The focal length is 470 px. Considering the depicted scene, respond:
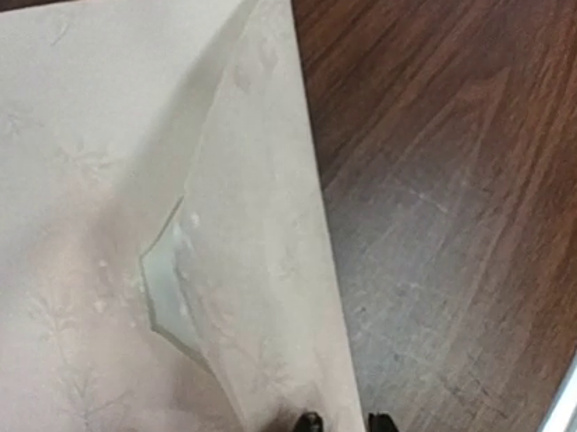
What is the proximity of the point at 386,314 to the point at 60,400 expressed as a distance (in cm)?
9.3

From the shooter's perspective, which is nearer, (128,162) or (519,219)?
(128,162)

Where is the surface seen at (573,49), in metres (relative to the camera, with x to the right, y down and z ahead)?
(0.117, -0.069, 0.160)

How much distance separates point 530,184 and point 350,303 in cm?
7.7

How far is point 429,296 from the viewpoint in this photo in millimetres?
133

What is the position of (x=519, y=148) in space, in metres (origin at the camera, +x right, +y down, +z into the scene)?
(0.079, -0.023, 0.147)

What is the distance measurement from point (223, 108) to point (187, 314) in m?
0.055

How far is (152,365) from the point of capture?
11.4cm

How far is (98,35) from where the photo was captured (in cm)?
11.8

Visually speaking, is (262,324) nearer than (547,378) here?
Yes

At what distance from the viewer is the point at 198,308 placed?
11.3 centimetres

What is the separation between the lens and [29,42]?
4.46 inches

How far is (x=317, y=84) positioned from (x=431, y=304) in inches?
2.88

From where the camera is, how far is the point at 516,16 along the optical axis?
0.154 m

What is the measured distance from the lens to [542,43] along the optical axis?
0.511ft

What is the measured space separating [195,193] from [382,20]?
81 mm

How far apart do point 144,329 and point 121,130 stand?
0.052m

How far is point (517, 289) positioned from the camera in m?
0.141

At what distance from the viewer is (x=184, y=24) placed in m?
0.124

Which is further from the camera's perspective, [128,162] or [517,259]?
[517,259]

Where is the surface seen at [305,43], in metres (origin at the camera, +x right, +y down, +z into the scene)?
(0.005, -0.051, 0.133)
